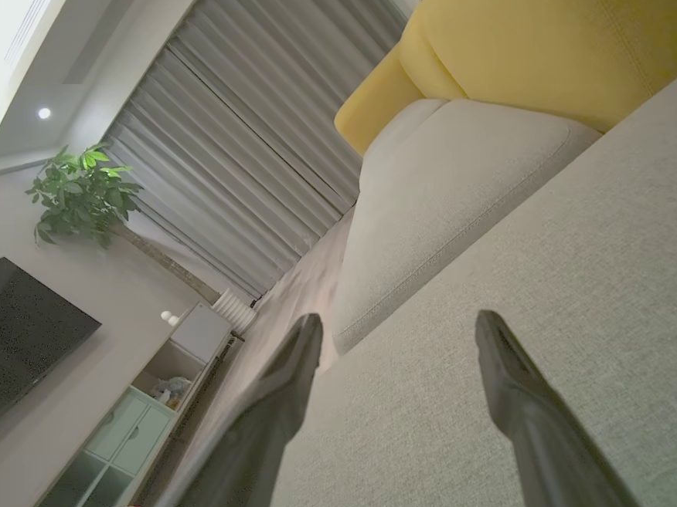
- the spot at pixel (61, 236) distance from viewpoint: 10.4 feet
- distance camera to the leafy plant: 10.0 feet
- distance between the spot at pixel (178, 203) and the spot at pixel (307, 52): 6.0 feet
